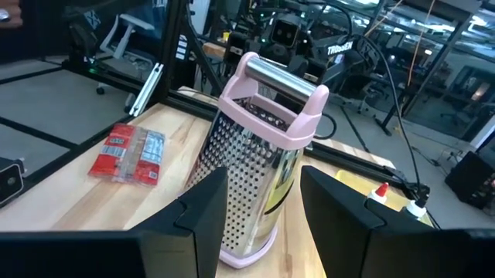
Does reaching the red snack packet at pixel [128, 162] mean moving the hand left or right?
=> Hmm, left.
Give the distance from the end effector fingertips to the grater at pixel [260, 135].
=> I'd put it at 16.3 centimeters.
